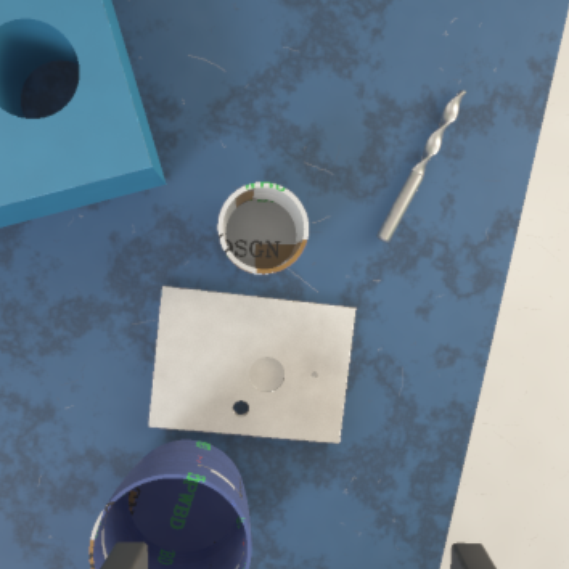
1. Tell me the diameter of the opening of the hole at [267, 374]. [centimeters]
around 2.4 centimeters
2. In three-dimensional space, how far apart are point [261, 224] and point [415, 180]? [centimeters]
around 10.7 centimeters
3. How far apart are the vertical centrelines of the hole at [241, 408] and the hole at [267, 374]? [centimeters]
around 2.9 centimeters
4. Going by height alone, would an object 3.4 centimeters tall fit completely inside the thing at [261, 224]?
yep
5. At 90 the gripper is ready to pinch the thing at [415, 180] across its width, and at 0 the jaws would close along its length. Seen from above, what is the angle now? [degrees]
around 62°
